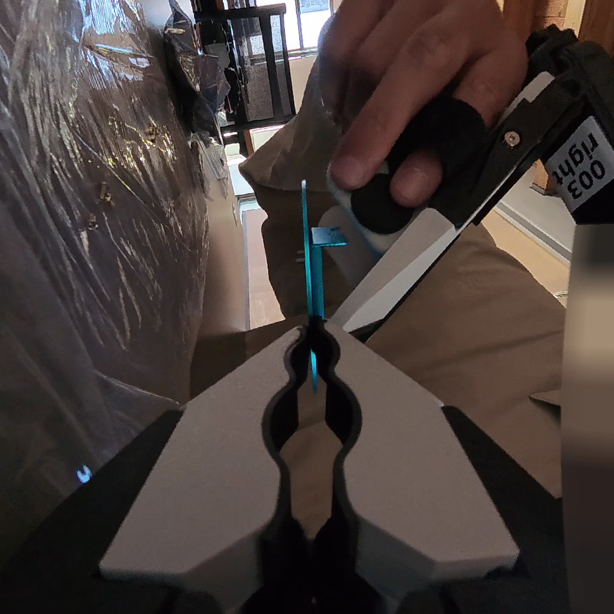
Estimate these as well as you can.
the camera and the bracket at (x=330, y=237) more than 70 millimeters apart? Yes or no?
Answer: yes
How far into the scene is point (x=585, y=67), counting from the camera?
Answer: ~21.3 centimeters
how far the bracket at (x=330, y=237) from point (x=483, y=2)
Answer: ~13.3 centimeters
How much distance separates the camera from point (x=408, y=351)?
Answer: ~34.1 centimeters
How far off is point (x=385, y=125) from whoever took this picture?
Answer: ~18.4 centimeters
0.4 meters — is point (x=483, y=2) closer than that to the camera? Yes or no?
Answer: yes
